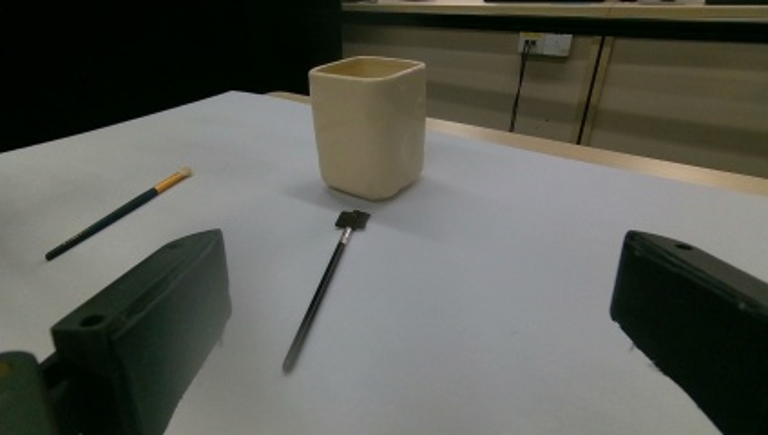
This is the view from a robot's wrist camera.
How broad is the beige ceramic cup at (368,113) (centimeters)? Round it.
The physical width of the beige ceramic cup at (368,113) comes out to 10 centimeters.

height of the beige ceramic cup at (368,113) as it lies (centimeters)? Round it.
The beige ceramic cup at (368,113) rises 11 centimeters from the table.

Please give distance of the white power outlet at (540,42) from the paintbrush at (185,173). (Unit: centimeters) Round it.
The distance separating the white power outlet at (540,42) and the paintbrush at (185,173) is roughly 132 centimeters.

